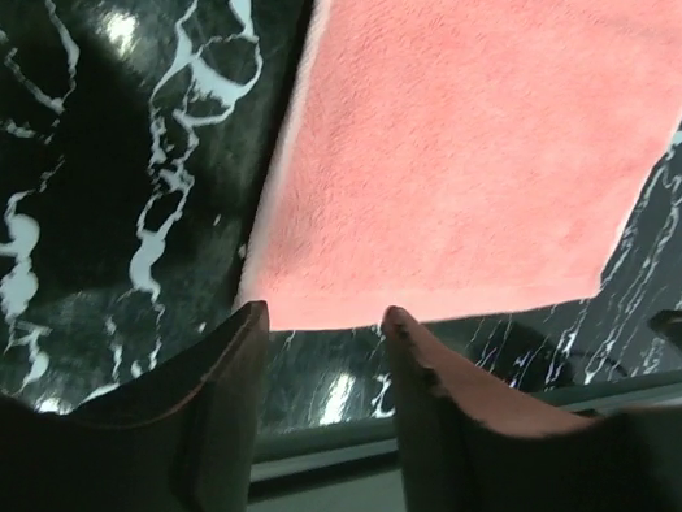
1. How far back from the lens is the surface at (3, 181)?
It's roughly 120 millimetres from the lens.
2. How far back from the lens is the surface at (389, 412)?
It's roughly 256 millimetres from the lens.
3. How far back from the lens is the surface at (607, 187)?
It's roughly 272 millimetres from the lens.
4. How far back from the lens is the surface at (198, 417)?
It's roughly 72 millimetres from the lens.
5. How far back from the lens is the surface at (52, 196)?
It's roughly 128 millimetres from the lens.
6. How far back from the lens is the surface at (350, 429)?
It's roughly 244 millimetres from the lens.
